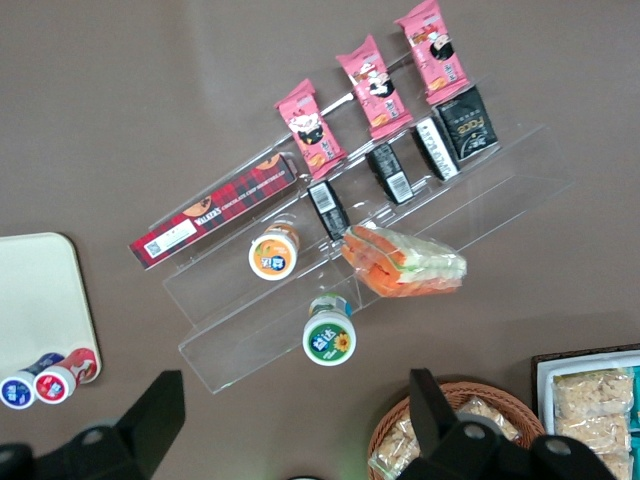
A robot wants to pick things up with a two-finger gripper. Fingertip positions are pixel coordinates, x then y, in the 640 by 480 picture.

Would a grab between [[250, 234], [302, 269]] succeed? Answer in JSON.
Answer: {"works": true}

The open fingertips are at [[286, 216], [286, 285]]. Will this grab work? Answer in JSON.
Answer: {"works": true}

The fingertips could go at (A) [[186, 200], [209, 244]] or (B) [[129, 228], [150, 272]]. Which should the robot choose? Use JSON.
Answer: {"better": "A", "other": "off_balance"}

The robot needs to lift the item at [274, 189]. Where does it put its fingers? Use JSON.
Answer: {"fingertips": [[204, 191], [229, 230]]}

